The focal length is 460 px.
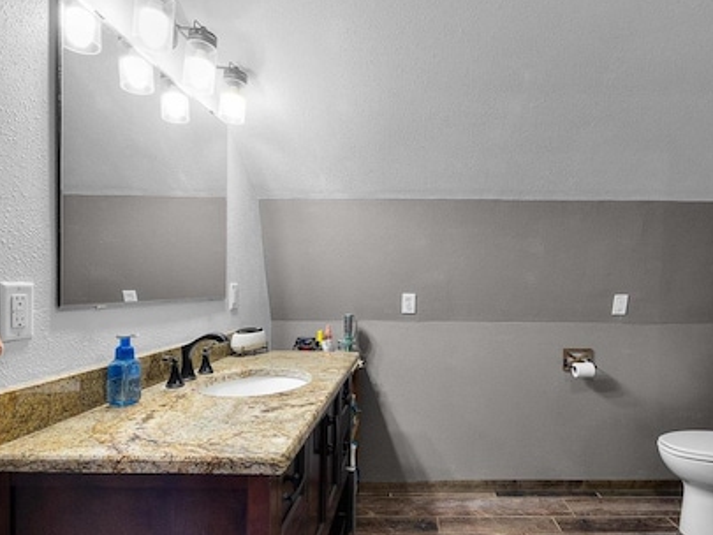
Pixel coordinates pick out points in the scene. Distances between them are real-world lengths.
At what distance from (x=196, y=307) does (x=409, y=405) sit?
1.23 metres

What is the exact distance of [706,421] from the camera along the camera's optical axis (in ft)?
7.38

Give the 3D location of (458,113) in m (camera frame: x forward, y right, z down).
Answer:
(1.84, 0.42, -0.61)

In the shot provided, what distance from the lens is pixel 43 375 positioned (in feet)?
3.62

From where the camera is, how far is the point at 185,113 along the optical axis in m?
1.69

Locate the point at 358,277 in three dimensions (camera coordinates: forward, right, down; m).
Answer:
(2.41, 0.03, 0.06)

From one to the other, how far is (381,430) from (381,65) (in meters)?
1.76

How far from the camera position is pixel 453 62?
168 centimetres

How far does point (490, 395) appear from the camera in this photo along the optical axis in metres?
2.38

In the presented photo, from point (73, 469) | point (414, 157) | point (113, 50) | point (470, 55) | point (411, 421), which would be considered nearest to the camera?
point (73, 469)

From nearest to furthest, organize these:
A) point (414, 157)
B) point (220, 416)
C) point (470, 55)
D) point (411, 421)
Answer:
point (220, 416), point (470, 55), point (414, 157), point (411, 421)

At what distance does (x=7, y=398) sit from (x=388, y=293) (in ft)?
5.51

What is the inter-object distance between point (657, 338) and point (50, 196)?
2.64m

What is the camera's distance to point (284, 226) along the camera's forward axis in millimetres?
2384

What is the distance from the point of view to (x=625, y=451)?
229cm

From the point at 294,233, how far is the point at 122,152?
104 cm

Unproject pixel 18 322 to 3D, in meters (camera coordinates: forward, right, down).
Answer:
(1.04, -0.68, 0.12)

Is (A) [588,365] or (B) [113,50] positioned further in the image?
(A) [588,365]

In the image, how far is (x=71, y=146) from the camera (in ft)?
3.98

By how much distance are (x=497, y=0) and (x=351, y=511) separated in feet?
6.71

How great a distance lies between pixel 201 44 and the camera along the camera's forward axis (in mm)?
1564

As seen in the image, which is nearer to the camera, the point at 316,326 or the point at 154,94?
the point at 154,94
